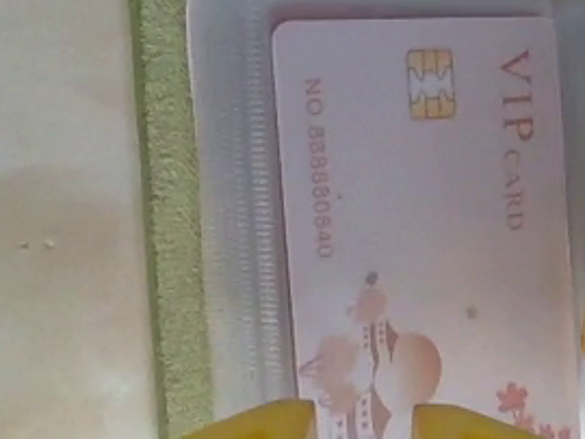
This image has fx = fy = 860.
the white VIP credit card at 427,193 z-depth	140 mm
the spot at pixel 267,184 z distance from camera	129 mm
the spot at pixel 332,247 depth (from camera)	133 mm
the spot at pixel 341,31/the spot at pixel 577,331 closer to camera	The spot at pixel 341,31
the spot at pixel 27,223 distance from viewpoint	121 mm
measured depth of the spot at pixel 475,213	145 mm
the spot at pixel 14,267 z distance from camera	120 mm
